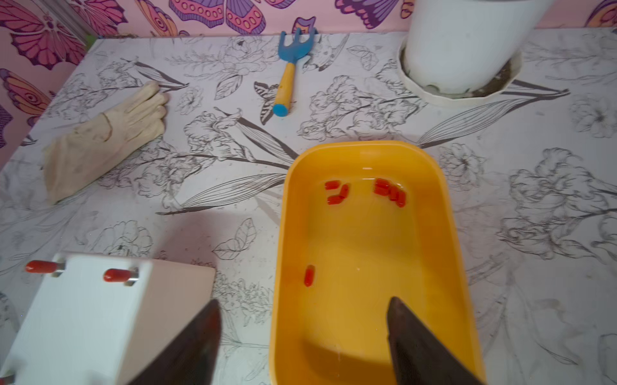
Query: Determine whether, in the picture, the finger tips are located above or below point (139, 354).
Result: above
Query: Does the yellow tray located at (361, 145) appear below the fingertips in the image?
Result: no
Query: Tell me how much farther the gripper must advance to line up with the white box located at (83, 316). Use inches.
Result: about 2.0 inches
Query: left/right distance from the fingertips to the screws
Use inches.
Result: left: 5.7 inches
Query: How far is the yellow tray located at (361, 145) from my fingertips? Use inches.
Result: about 7.5 inches
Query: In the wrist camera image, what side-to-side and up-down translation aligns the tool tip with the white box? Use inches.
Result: left: 7.1 inches / down: 3.1 inches
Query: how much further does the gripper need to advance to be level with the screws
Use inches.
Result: about 2.4 inches
